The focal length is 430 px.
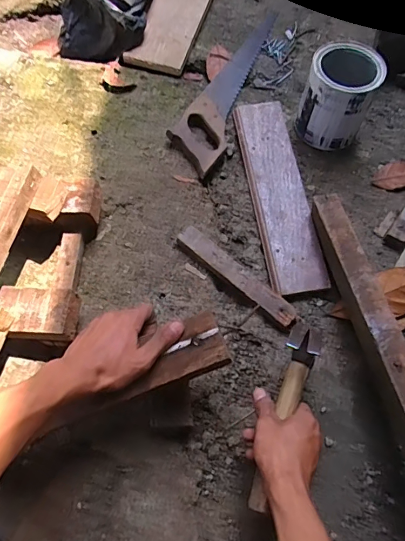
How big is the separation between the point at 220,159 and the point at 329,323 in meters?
0.330

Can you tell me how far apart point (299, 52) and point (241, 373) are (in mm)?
627

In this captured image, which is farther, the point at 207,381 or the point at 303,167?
the point at 303,167

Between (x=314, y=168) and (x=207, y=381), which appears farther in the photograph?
(x=314, y=168)

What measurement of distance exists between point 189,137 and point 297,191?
0.645ft

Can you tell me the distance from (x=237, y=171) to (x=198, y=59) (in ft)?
0.848

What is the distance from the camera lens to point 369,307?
0.545 metres

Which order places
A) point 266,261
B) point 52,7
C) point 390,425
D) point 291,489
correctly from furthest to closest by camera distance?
point 52,7 > point 266,261 > point 390,425 > point 291,489

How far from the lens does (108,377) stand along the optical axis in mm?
446

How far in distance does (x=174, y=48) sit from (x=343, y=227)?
0.476 meters

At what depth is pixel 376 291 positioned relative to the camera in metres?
0.556

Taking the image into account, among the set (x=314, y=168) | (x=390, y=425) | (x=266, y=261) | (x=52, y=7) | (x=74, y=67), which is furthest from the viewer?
(x=52, y=7)

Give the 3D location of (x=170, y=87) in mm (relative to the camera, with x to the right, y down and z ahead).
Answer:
(-59, -334, 789)

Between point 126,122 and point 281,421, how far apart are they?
552 millimetres

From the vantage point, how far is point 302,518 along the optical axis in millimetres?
379

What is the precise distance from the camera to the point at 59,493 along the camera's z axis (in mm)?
543

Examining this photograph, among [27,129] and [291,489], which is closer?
[291,489]

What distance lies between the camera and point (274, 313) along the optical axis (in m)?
0.608

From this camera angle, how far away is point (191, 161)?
718 millimetres

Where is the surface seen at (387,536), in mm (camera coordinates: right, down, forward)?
(224, 322, 522)

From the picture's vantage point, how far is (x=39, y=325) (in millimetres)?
552

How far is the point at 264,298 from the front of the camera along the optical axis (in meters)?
0.617

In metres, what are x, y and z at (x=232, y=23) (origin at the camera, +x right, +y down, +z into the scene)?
(0.060, -0.492, 0.863)
